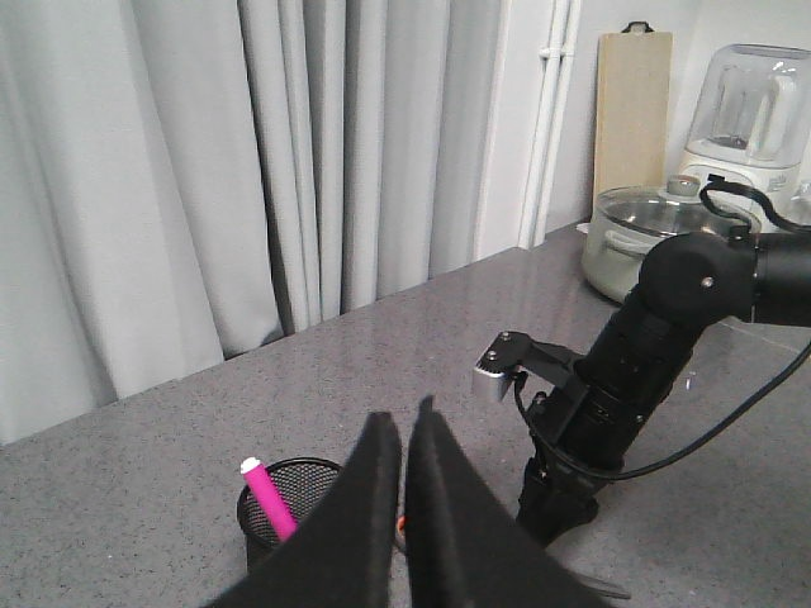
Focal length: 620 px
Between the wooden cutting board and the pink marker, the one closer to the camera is the pink marker.
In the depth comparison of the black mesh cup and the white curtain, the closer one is the black mesh cup.
